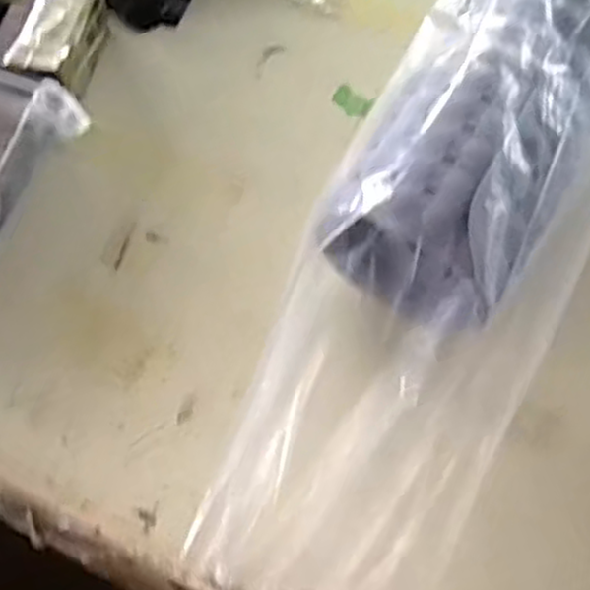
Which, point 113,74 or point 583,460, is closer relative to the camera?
point 583,460

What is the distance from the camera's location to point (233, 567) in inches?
17.31

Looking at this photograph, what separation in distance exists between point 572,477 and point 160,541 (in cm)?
27.9

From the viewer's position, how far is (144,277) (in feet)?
1.874

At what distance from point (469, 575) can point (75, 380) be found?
0.291 metres

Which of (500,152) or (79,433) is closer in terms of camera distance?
(500,152)

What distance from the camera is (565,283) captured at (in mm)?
513

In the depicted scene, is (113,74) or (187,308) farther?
(113,74)

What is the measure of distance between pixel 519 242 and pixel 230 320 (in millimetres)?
208

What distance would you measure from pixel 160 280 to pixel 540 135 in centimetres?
28.5

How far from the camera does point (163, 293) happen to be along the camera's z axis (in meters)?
0.567

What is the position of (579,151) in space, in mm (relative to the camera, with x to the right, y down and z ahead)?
(192, -97, 519)

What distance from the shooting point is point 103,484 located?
514mm

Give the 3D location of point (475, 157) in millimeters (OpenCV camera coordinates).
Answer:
(112, -86, 479)

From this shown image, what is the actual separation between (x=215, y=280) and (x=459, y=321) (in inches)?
7.59

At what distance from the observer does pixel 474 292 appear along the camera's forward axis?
46.5 centimetres

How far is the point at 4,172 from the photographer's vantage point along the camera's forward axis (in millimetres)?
535

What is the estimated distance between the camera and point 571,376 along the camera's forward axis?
55.6cm

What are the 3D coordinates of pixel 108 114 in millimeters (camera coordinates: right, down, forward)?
(-150, -146, 615)

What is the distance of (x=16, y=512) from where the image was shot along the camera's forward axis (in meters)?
0.522

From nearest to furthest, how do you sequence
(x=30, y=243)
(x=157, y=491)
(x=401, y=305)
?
(x=401, y=305)
(x=157, y=491)
(x=30, y=243)

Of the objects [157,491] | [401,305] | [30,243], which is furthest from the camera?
[30,243]

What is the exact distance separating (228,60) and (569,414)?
38.6 cm
